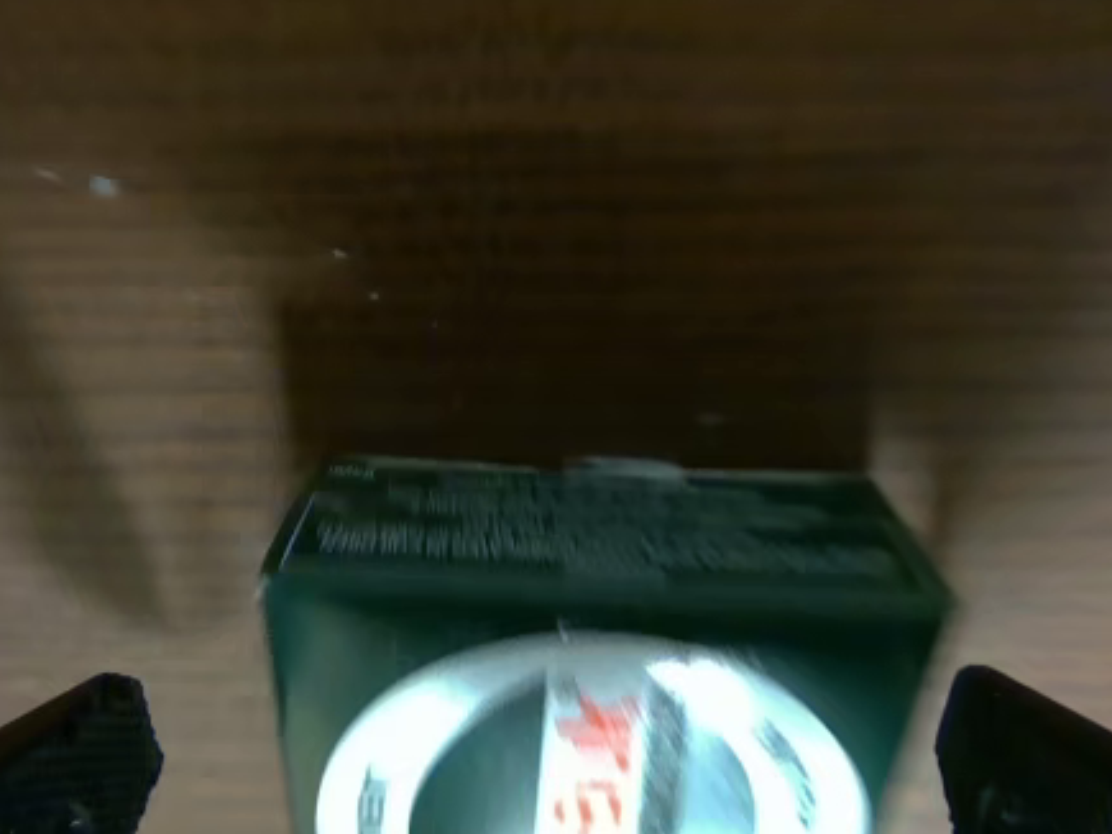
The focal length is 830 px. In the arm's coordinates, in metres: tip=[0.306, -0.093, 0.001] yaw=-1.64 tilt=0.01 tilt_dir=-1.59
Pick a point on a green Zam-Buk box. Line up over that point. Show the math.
Green Zam-Buk box: at (602, 648)
Spot straight below the gripper: (517, 714)
Gap right in the picture ≈ 0.007 m
Gap up in the picture ≈ 0.023 m
Picture right, in the arm's axes = (cos(yaw), sin(yaw)) = (cos(-1.64), sin(-1.64)) = (-0.069, -0.998)
Picture up, in the arm's axes = (-sin(yaw), cos(yaw)) = (0.998, -0.069)
Move = gap right · picture right + gap up · picture up = 0.007 · (-0.069, -0.998) + 0.023 · (0.998, -0.069) = (0.022, -0.009) m
Target = tip + move = (0.306, -0.093) + (0.022, -0.009) = (0.328, -0.102) m
Length of the move = √(0.022² + (-0.009)²) = 0.024 m
Already lined up (within 0.02 m)? 0.024 ≥ 0.02, so no
